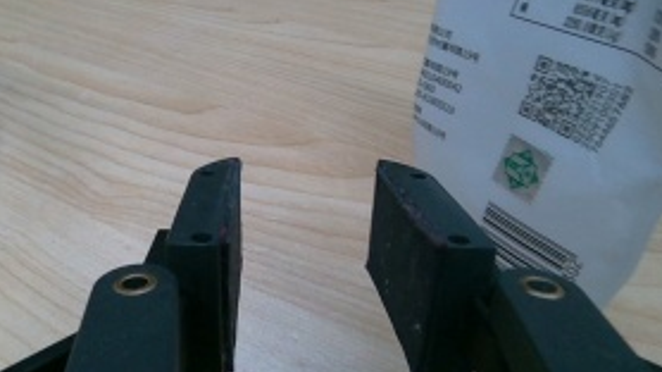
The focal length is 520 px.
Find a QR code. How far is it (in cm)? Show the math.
Position in the image: (572, 101)
Endpoints: (529, 87), (618, 121)
Apparent size = sqrt((618 - 529)**2 + (121 - 87)**2) = 95 px
Actual size ~ 1.9 cm
Distance = focal length * actual size / apparent size = 520 * 1.9 / 95 = 10.4 cm
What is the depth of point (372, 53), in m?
0.283
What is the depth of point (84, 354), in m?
0.058
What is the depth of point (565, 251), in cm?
11.8
